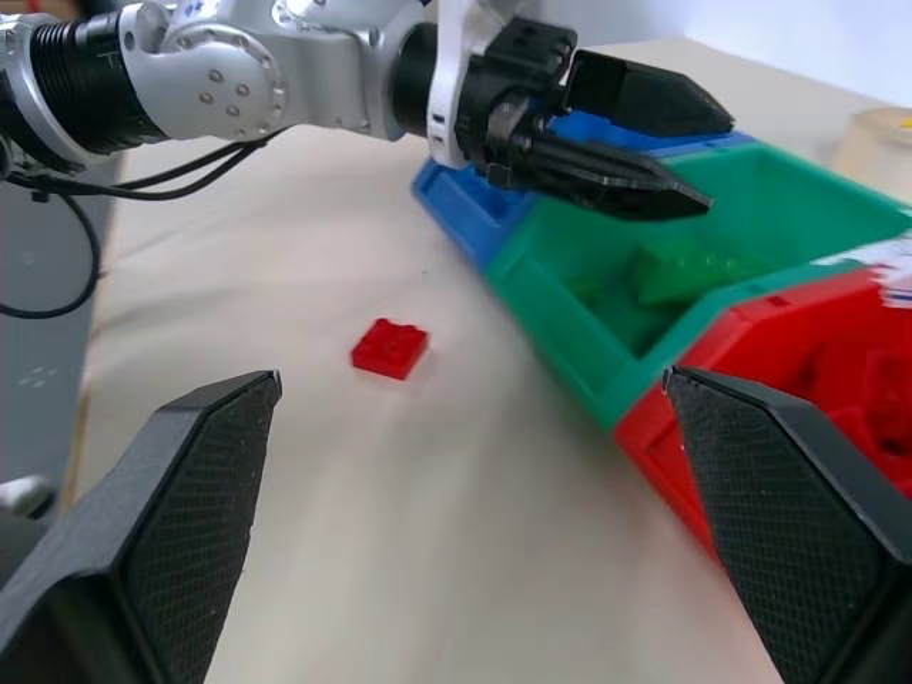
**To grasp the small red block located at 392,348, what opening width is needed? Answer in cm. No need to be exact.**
3cm or so.

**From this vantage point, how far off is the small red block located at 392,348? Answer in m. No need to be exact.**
That's 0.29m.

